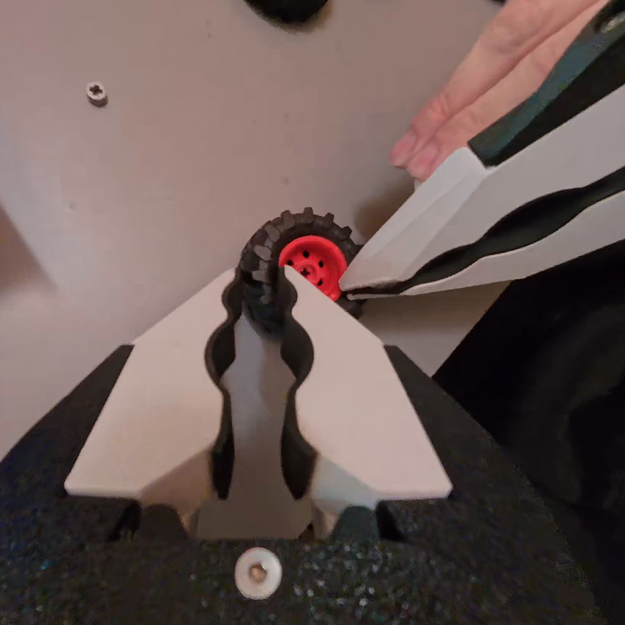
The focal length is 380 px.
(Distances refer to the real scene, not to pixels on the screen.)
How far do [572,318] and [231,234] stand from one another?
255 mm

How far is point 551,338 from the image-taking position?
292mm

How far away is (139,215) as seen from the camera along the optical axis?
5.81 inches

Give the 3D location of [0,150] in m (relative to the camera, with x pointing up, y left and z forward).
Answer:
(0.061, 0.117, 0.125)

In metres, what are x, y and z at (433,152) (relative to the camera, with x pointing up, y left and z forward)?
(0.056, -0.040, 0.140)

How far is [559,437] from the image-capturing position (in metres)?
0.263

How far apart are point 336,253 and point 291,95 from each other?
9.3 cm

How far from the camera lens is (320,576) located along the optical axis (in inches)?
1.97

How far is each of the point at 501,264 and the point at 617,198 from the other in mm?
35

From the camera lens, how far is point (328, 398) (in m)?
0.083

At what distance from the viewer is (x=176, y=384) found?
81 mm

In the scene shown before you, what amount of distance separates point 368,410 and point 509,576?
0.033m

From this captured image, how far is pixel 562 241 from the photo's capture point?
14.1 cm

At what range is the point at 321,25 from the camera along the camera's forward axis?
0.203 meters

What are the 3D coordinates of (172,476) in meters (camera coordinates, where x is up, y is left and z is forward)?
(-0.029, 0.025, 0.063)

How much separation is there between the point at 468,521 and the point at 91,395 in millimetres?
75

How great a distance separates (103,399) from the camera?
0.075 m

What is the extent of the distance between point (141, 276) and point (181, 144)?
2.45 inches
